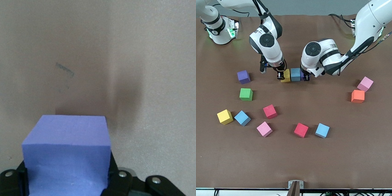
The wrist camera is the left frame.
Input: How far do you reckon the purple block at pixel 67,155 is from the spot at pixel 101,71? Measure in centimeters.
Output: 8.2 cm
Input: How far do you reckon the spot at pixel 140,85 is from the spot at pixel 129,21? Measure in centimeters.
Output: 5.6 cm
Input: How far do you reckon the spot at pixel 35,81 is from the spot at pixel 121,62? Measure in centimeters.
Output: 8.4 cm
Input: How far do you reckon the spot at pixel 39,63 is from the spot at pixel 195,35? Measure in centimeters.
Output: 13.7 cm
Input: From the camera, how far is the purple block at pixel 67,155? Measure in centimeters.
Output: 11.4 cm
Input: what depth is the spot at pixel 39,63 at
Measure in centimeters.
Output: 16.7 cm
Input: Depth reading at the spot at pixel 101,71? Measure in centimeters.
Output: 16.4 cm
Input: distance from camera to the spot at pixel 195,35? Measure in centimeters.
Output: 15.1 cm
